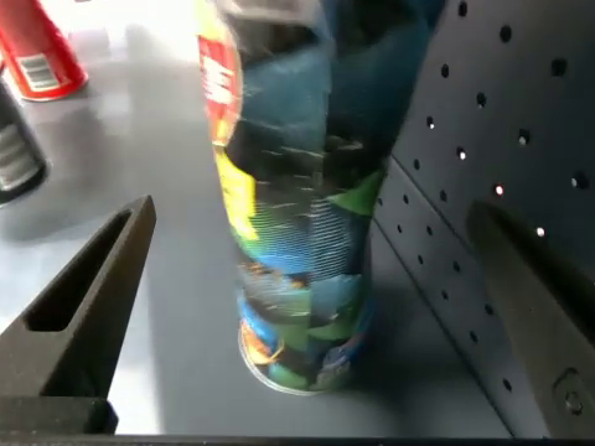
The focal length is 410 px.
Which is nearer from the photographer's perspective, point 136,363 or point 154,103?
point 136,363

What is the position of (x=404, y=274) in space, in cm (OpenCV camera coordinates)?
(6.9, 3.3, 26.6)

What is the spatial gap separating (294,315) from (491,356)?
112mm

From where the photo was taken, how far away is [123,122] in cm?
39.4

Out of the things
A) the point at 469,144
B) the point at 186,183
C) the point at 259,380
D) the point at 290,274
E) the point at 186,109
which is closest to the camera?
the point at 290,274

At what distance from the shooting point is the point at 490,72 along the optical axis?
6.33 inches

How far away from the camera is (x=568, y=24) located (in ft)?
0.414

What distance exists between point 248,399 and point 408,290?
117 mm

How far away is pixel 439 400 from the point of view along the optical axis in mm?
217

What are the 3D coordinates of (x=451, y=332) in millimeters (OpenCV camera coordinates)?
(86, 62, 231)

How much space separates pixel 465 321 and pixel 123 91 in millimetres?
403

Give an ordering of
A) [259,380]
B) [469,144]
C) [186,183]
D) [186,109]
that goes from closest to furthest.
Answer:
1. [469,144]
2. [259,380]
3. [186,183]
4. [186,109]

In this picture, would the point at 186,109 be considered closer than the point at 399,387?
No

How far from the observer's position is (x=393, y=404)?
0.216 m

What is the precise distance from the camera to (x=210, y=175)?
340 mm

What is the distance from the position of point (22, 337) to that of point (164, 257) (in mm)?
214

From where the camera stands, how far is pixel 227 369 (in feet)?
0.748

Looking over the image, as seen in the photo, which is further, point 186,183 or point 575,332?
point 186,183

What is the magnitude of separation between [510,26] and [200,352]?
8.50 inches

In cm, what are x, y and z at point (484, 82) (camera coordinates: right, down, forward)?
(7.5, -5.7, 16.5)

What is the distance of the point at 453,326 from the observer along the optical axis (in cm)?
22.8

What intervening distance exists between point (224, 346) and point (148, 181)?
16.7cm

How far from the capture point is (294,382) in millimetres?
196
